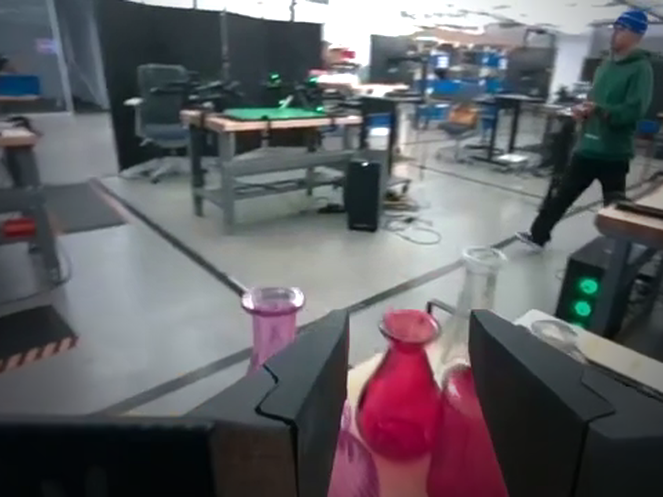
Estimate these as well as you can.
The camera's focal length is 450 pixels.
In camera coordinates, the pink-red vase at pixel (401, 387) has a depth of thirty-one centimetres.
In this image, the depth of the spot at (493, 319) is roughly ten centimetres.
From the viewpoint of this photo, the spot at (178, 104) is four hundred twenty-one centimetres away.
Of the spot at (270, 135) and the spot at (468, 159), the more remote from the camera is the spot at (468, 159).
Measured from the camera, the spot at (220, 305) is two hundred fifty-two centimetres away.
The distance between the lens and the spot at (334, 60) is five hundred centimetres.
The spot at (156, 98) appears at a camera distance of four hundred twenty-four centimetres.
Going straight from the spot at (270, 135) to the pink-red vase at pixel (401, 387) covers three hundred fifty-two centimetres.
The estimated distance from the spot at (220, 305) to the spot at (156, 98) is two hundred sixty centimetres.
